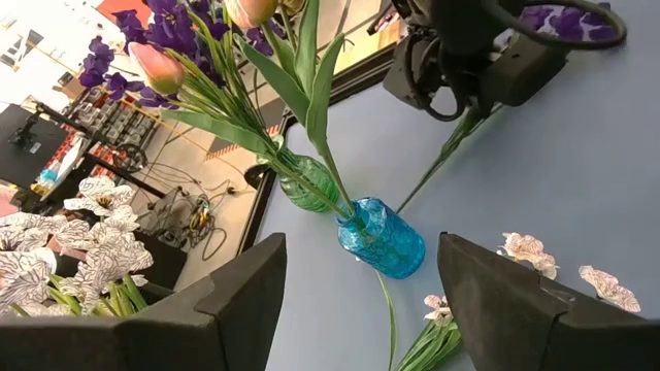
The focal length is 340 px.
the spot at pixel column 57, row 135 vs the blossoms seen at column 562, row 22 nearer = the blossoms seen at column 562, row 22
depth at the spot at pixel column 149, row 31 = 27.5 cm
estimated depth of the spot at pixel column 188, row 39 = 28.9 cm
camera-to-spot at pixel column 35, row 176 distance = 249.7 cm
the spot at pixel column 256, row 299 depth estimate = 7.6 cm
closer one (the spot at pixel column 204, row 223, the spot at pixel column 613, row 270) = the spot at pixel column 613, row 270
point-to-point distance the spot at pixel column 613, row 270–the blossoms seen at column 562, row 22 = 25.6 cm
